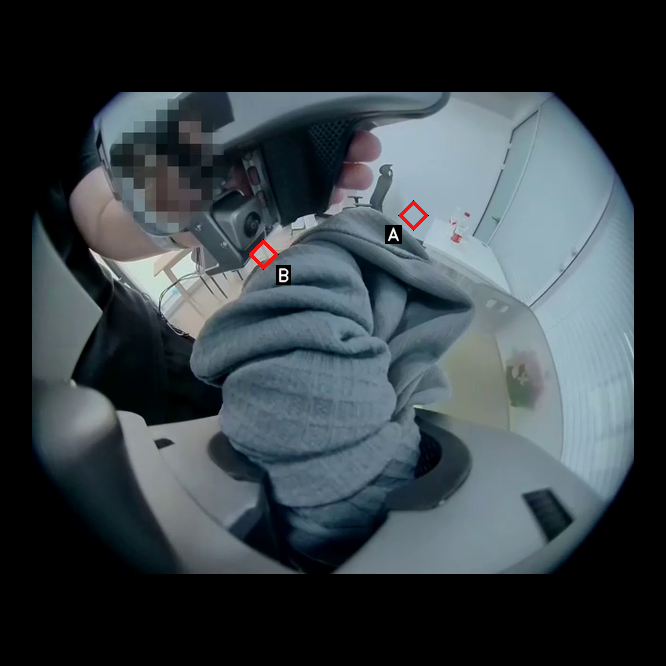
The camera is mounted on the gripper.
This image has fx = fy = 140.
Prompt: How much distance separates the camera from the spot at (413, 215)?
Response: About 6 feet

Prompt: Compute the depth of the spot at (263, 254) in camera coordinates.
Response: About 6 feet

